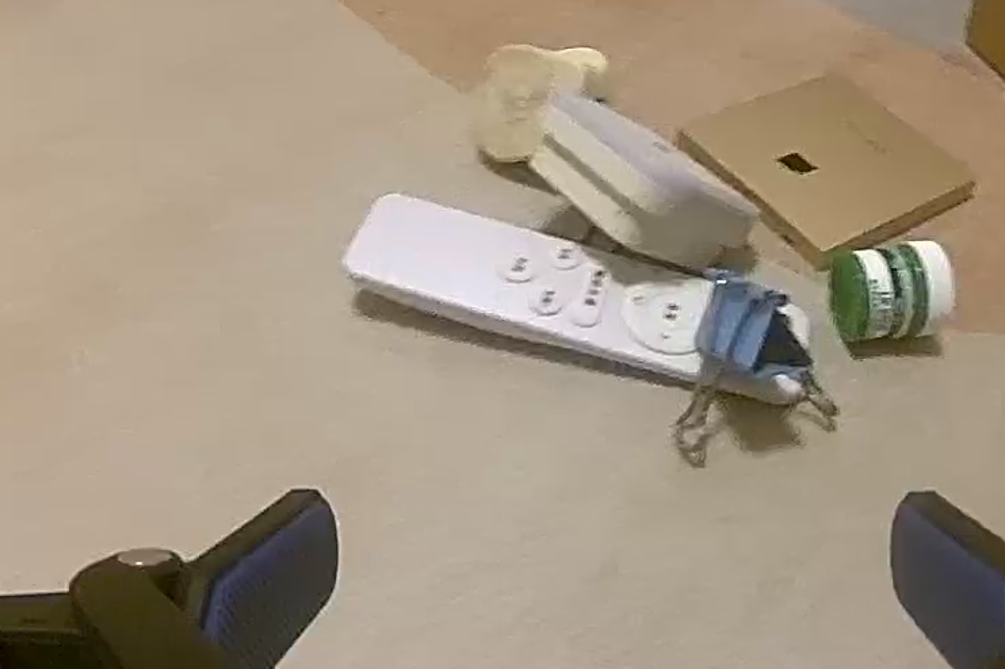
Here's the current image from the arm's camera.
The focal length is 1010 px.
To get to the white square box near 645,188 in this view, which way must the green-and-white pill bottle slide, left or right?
left
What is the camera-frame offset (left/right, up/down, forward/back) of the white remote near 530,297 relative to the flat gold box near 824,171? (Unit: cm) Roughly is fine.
left: 11 centimeters, down: 4 centimeters, back: 7 centimeters
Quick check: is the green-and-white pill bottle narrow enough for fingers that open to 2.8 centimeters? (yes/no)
no
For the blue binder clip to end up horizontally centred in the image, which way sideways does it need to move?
left
